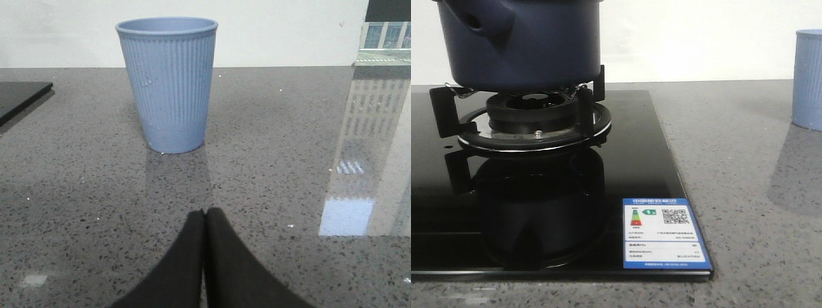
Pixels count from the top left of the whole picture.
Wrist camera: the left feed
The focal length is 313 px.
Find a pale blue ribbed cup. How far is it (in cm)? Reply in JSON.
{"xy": [168, 84], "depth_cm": 24.2}
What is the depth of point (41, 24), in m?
0.523
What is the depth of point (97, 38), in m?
0.533
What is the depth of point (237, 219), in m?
0.210
